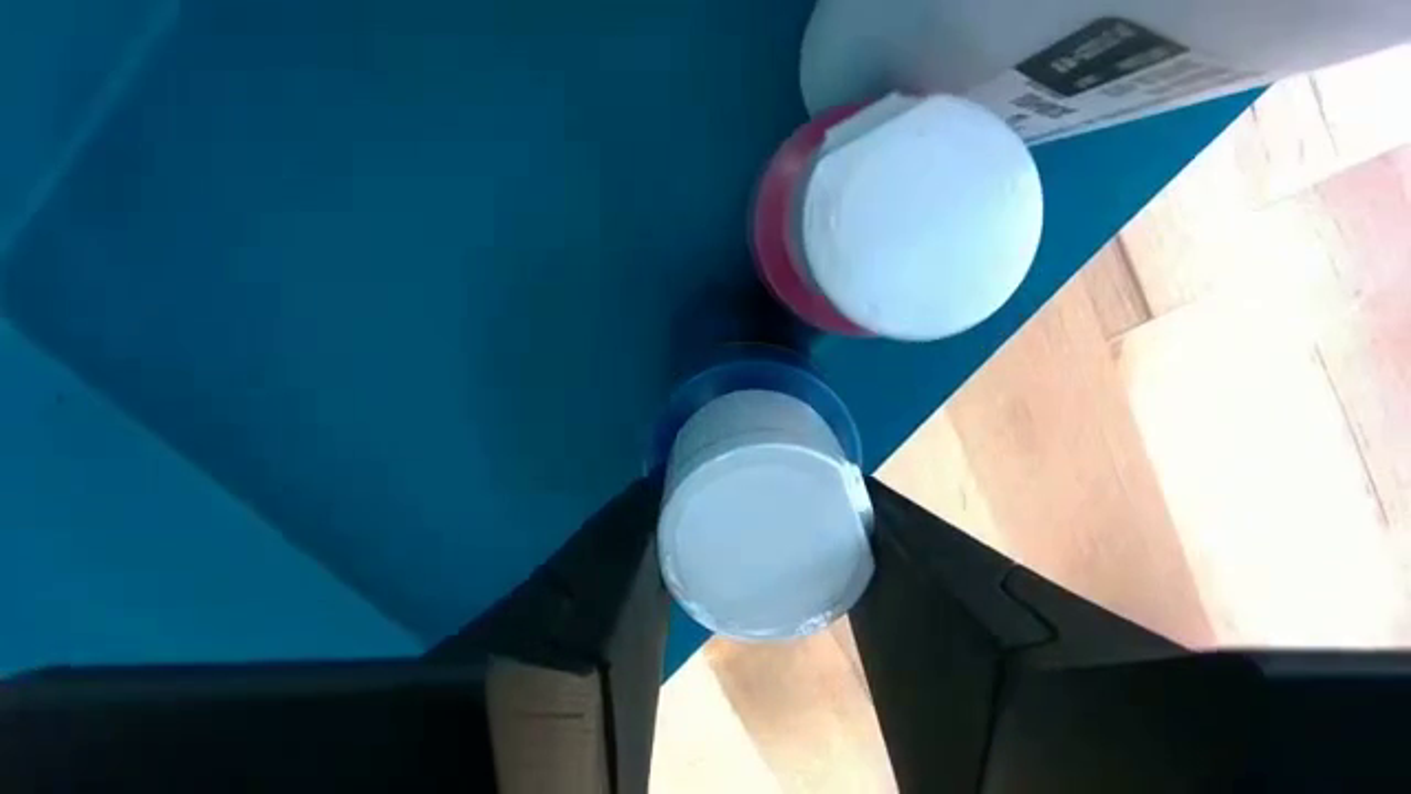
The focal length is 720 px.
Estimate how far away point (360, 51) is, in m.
0.17
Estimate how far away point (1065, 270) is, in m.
0.12
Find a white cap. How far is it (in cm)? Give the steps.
Position in the image: (922, 195)
Edge pixels: (801, 217), (1041, 217)
Size in the image = 1041 − 801 = 240 px
True size ≈ 2.6 cm
Distance = focal length × true size / size in the image = 720 × 2.6 / 240 = 7.8 cm
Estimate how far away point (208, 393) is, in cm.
18.6
